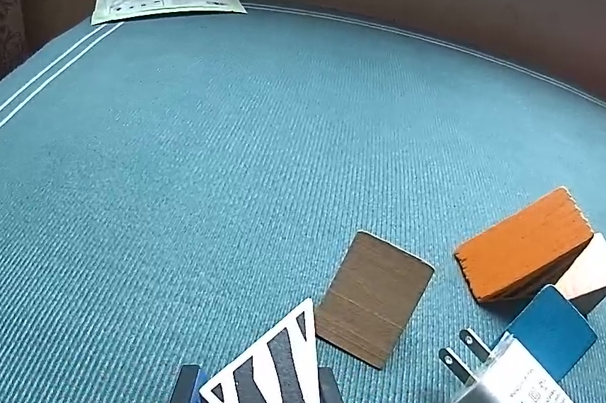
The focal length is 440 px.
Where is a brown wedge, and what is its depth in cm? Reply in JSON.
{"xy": [373, 309], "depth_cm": 14.1}
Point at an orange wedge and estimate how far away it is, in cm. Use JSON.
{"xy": [524, 252], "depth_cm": 15.3}
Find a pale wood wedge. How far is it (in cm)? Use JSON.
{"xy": [592, 273], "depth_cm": 15.3}
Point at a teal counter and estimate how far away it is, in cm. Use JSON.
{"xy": [39, 246], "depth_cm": 16.5}
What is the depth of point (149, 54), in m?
0.290
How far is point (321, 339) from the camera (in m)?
0.147
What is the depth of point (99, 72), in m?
0.269
